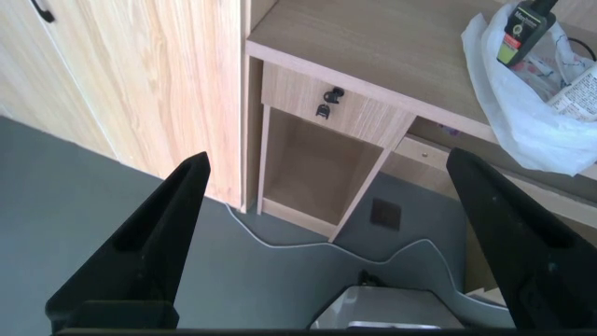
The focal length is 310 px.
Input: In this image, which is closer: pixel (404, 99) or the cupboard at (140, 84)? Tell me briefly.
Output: Looks like pixel (404, 99).
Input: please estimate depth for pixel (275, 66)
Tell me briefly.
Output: About 527 millimeters from the camera.
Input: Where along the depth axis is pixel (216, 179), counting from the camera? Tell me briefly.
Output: Around 887 millimeters.
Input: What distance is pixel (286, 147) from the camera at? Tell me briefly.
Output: 1019 millimeters, roughly.
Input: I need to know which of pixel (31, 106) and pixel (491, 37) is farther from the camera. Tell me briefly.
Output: Probably pixel (31, 106).
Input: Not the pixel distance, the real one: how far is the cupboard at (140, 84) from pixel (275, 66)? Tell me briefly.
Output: Close to 330 millimeters.
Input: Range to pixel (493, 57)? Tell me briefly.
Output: Maybe 476 millimeters.
